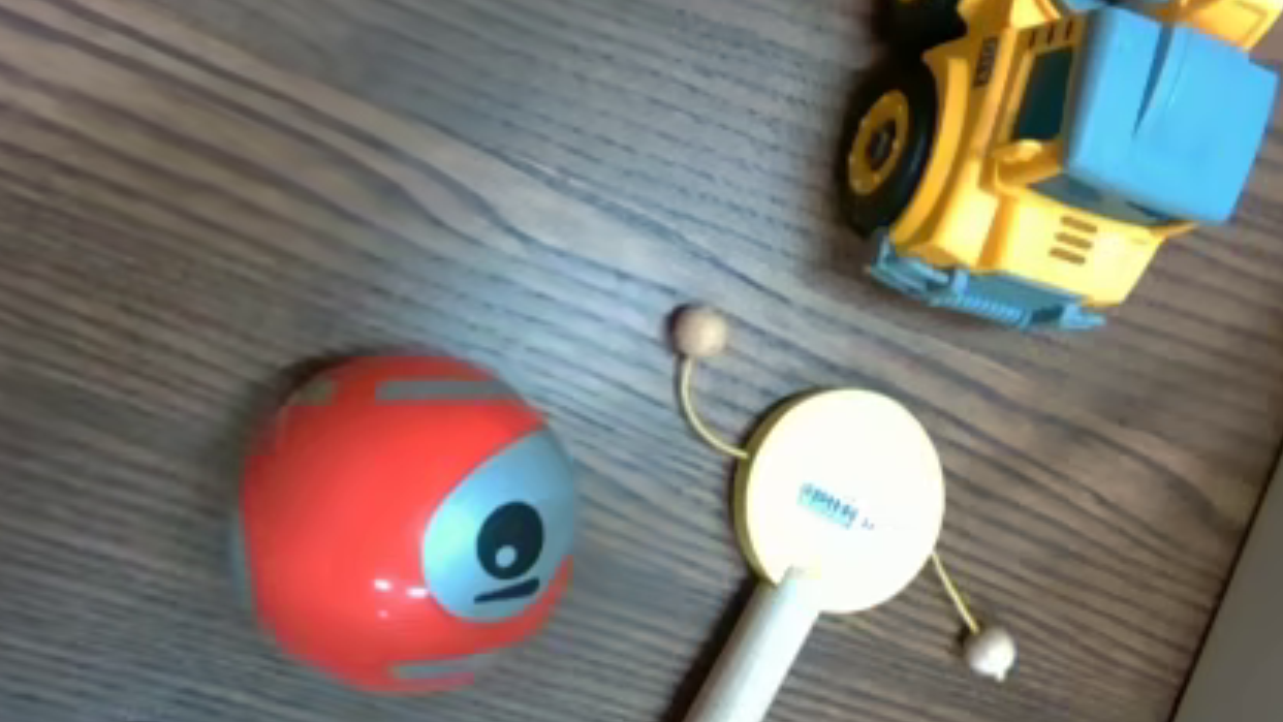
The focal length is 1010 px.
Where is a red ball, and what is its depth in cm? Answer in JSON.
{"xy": [407, 494], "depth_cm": 15.3}
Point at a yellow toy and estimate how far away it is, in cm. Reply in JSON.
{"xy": [1055, 128], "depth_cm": 17.6}
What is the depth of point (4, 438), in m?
0.186
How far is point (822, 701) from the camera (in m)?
0.242
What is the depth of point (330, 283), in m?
0.200
